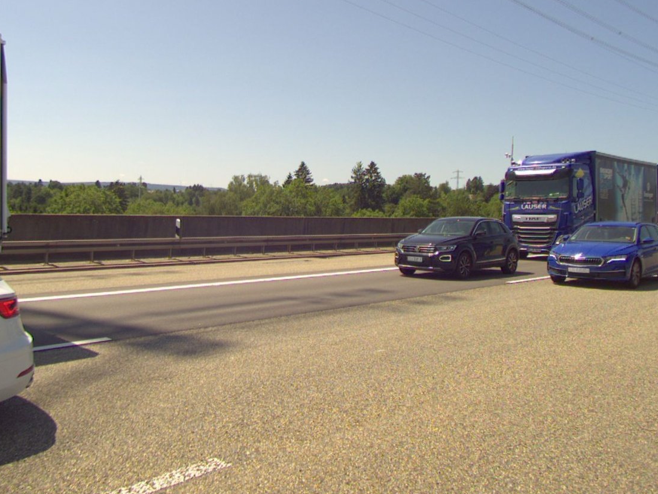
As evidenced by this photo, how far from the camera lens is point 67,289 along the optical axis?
11.2m

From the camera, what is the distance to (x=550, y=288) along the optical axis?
44.0 feet

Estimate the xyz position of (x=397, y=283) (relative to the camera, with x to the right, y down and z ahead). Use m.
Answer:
(1.48, 0.77, 13.76)

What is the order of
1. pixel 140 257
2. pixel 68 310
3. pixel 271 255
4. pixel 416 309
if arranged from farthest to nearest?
1. pixel 271 255
2. pixel 140 257
3. pixel 416 309
4. pixel 68 310

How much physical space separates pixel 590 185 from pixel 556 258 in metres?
9.37

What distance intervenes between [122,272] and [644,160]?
875 inches

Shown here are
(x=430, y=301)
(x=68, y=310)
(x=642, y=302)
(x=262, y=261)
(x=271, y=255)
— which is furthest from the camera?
(x=271, y=255)

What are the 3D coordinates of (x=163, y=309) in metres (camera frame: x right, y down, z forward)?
(-2.59, 0.95, 9.01)

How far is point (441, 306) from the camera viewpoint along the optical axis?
10.5 metres

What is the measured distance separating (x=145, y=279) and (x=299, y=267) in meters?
5.45

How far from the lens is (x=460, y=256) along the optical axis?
15.2 metres

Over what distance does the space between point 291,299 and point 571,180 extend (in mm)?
16026

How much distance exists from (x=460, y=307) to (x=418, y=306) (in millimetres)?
702

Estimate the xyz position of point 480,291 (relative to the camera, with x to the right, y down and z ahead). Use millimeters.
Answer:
(2997, 850, 12697)

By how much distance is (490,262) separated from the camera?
53.0 feet

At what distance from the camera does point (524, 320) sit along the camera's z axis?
9.33 metres

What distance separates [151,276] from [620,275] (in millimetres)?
10466

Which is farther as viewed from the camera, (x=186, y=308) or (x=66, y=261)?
(x=66, y=261)

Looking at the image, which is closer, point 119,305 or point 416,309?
point 119,305

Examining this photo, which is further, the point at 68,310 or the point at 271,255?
the point at 271,255

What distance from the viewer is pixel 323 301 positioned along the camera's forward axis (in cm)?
1046

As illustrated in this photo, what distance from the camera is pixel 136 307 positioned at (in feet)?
29.8

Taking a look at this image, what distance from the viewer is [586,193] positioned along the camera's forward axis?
72.2ft
